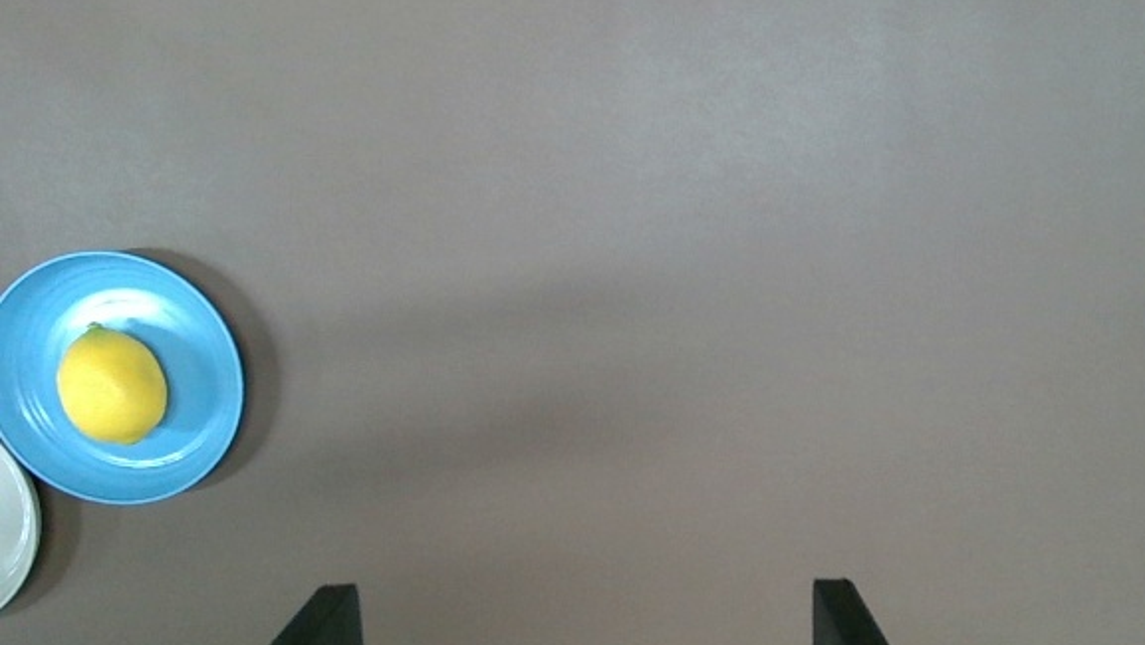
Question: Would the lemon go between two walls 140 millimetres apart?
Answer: Yes.

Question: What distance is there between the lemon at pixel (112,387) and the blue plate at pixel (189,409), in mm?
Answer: 62

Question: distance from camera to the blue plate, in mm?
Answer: 593

